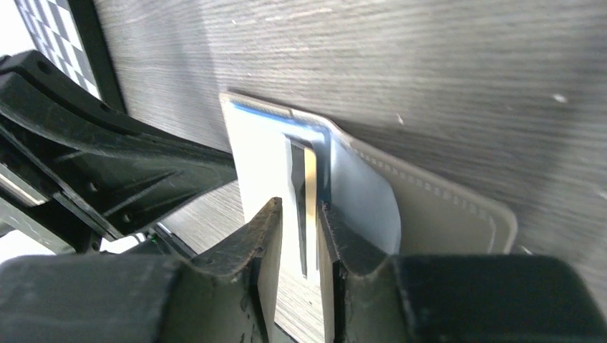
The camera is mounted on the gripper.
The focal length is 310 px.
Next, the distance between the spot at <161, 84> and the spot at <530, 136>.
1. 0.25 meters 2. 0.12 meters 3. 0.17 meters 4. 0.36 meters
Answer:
1
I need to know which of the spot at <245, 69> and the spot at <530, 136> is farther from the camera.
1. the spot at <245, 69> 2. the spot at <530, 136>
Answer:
1
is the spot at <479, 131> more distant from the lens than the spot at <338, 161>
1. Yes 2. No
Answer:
2
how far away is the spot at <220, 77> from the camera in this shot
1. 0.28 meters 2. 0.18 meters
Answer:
2
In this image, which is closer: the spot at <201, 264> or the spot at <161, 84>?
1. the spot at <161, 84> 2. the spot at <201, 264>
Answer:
2
